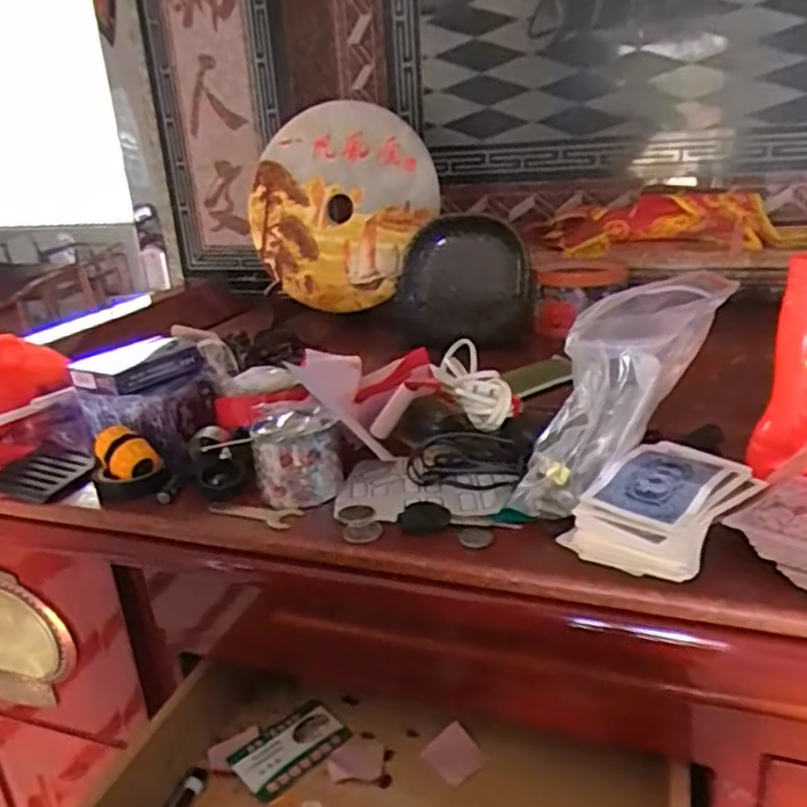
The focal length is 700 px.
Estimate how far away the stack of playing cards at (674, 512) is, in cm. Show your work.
Edges: (556, 540), (766, 484)
Actual size ≈ 12.6 cm
Apparent size = √((766 - 556)² + (540 - 484)²) = 217 px
Distance = focal length × actual size / apparent size = 700 × 12.6 / 217 = 40.6 cm
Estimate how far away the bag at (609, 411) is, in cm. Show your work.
Edges: (695, 271), (533, 517)
Actual size ≈ 17.1 cm
Apparent size = √((695 - 533)² + (517 - 271)²) = 295 px
Distance = focal length × actual size / apparent size = 700 × 17.1 / 295 = 40.6 cm
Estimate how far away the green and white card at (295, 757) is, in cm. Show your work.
Edges: (244, 784), (333, 713)
Actual size ≈ 9.2 cm
Apparent size = √((333 - 244)² + (784 - 713)²) = 114 px
Distance = focal length × actual size / apparent size = 700 × 9.2 / 114 = 56.5 cm
